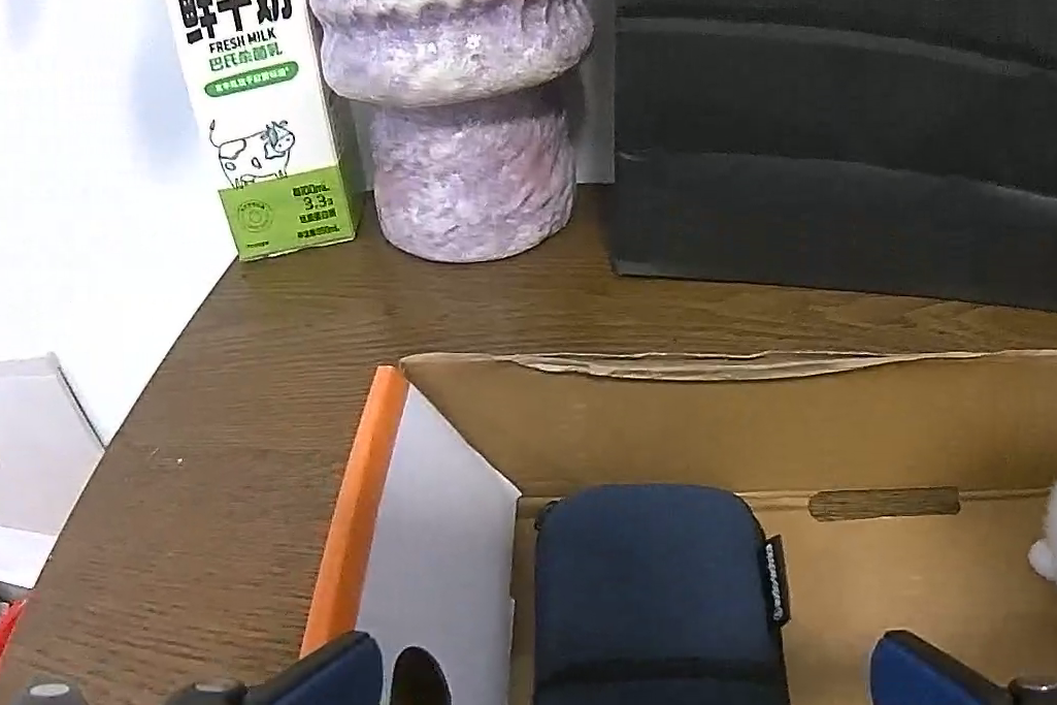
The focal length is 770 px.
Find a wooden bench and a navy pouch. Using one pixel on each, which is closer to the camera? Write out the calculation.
Wooden bench: pixel (274, 337), depth ≈ 34.9 cm
Navy pouch: pixel (656, 646), depth ≈ 20.0 cm
Depths: 20.0 < 34.9
Closer to the camera: navy pouch
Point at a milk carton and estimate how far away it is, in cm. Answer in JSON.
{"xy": [254, 58], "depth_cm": 31.5}
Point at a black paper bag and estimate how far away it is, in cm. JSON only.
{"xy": [893, 47], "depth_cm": 28.4}
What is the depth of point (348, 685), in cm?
12.0
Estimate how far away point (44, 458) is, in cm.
72.0
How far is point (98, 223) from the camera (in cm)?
49.9
